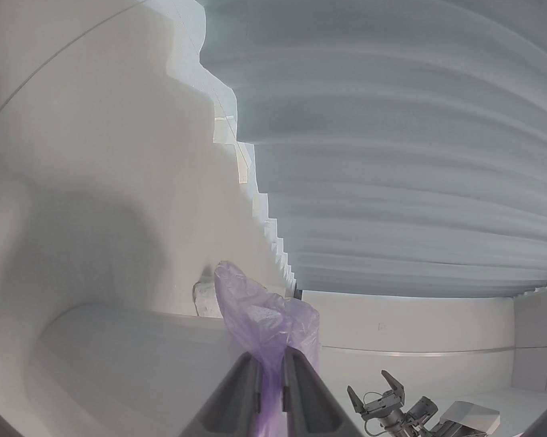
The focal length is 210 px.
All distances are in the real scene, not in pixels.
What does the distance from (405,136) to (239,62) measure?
1.221 ft

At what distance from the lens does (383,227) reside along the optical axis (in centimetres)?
81.0

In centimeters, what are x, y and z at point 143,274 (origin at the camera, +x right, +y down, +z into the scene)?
(-19.5, 7.9, 27.0)

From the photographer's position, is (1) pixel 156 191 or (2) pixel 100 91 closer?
(2) pixel 100 91

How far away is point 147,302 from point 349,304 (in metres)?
2.06

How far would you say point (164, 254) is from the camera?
32.0 centimetres

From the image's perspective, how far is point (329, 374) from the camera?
1.69 meters

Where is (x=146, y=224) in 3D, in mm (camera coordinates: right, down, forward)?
(-190, 5, 281)

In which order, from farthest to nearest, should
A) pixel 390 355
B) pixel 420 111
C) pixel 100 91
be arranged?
pixel 390 355 > pixel 420 111 > pixel 100 91

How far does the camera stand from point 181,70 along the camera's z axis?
32.8 cm

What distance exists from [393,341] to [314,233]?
169.4 centimetres

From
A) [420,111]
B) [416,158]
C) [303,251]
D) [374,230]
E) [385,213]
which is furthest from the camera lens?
[303,251]

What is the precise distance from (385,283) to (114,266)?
182.7cm

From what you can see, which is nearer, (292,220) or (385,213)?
(385,213)

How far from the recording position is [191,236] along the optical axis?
0.40m

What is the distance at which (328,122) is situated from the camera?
43.7 centimetres

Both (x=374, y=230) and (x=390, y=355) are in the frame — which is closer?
(x=374, y=230)

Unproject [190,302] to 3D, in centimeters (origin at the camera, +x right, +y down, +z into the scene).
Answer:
(-17.1, 16.9, 38.5)

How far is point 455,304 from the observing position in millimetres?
1628

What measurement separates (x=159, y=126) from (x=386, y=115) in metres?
0.45

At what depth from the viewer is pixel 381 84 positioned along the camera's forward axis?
38.1 centimetres

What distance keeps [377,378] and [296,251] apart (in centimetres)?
168.3

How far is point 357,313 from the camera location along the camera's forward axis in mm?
1877
